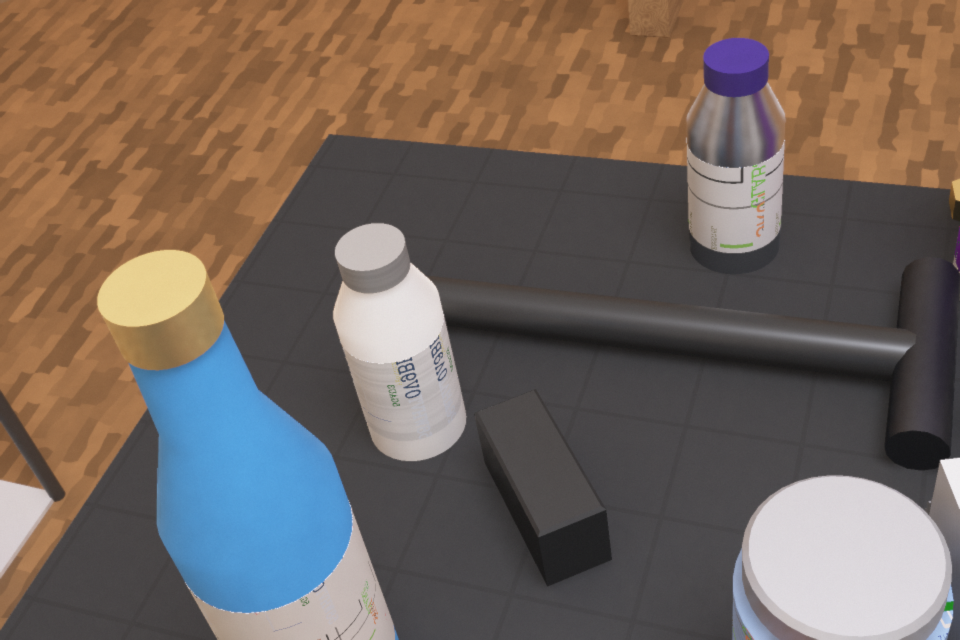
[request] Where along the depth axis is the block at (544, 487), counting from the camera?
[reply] 49.7 cm
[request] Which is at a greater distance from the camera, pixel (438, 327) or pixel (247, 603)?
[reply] Pixel (438, 327)
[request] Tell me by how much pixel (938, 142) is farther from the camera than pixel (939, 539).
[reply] 158.8 cm
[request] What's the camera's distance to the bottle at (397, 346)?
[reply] 51.4 cm
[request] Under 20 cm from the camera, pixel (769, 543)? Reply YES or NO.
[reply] NO
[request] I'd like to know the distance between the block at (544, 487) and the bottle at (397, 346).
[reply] 8.7 cm
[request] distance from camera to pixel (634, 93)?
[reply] 216.4 cm
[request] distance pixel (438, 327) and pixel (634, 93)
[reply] 171.5 cm
